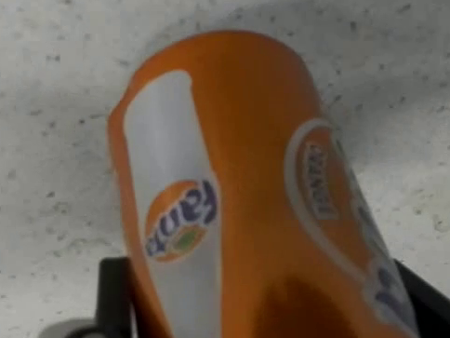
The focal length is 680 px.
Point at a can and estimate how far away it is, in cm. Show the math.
Location: (245, 170)
Edges: (134, 292), (370, 212)
Size in pixels = sqrt((370 - 134)^2 + (292 - 212)^2) = 249 px
Physical size: about 5.4 cm
Depth = focal length * physical size / size in pixels = 680 * 5.4 / 249 = 14.7 cm
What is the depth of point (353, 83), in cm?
21.5
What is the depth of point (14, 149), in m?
0.213
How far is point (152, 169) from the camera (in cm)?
15.5
